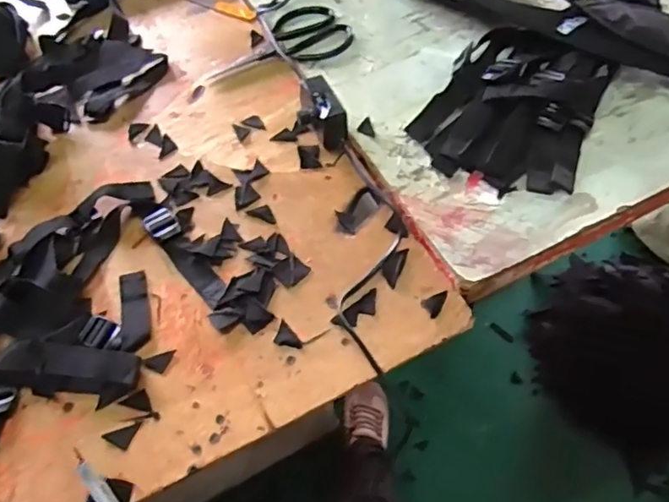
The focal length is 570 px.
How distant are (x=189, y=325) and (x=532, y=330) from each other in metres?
0.90

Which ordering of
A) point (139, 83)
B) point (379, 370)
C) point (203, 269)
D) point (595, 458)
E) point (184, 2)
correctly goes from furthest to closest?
1. point (595, 458)
2. point (184, 2)
3. point (139, 83)
4. point (203, 269)
5. point (379, 370)

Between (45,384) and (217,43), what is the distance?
467 mm

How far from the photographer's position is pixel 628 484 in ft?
3.48

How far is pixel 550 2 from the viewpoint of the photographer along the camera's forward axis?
720 mm

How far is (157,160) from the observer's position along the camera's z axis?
2.044ft

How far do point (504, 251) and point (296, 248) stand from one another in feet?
0.65

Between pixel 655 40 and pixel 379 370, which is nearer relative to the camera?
pixel 379 370

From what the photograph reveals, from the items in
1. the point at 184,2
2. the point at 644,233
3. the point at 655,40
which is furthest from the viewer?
the point at 644,233

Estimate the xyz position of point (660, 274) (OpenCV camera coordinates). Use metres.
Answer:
(0.631, 0.045, 1.108)

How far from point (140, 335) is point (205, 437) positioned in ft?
0.37

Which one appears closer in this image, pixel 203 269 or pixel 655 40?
pixel 203 269

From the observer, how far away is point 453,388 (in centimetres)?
117.0

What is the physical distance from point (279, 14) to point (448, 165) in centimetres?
31.6

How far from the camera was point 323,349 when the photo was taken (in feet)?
1.65

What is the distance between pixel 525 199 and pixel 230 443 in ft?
1.17

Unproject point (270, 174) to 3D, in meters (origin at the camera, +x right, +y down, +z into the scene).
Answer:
(-0.068, -0.082, 0.605)

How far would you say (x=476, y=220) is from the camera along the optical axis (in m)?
0.55

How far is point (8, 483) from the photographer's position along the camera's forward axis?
462 millimetres

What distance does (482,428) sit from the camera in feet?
3.74

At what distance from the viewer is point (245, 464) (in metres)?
1.06

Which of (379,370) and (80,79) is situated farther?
(80,79)

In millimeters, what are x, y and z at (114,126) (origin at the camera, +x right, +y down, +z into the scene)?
(-259, -147, 662)
